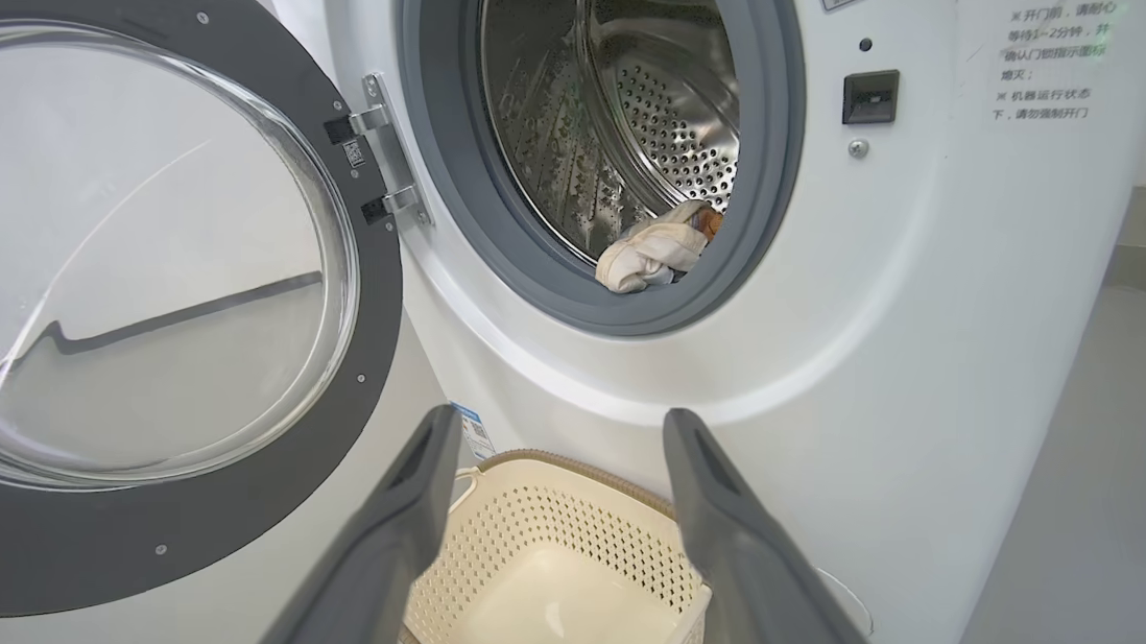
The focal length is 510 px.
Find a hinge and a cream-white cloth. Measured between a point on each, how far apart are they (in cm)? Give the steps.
Hinge: at (367, 122), depth ≈ 45.3 cm
Cream-white cloth: at (660, 245), depth ≈ 43.7 cm
Offset across the image ≈ 28.2 cm
Depth offset = 45.3 − 43.7 = 1.6 cm
Straight-line distance = √(offset across the image² + depth offset²) = √(28.2² + 1.6²) = 28.2 cm
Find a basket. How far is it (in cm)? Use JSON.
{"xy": [553, 621], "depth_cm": 53.5}
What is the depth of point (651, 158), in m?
0.59
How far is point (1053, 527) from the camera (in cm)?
45.5
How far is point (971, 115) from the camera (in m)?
0.19
